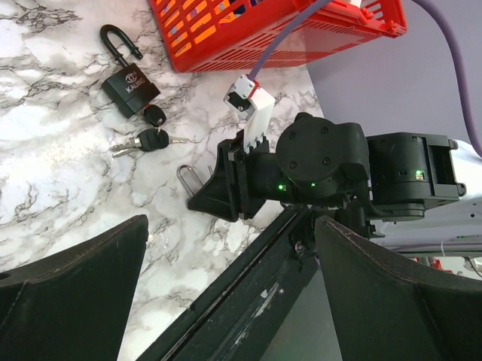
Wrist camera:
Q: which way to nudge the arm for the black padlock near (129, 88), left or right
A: Left.
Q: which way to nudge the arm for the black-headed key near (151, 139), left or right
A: Left.
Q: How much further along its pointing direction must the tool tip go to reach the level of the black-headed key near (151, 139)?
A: 19.7 centimeters more.
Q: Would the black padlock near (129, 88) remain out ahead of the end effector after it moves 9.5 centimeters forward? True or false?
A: True.
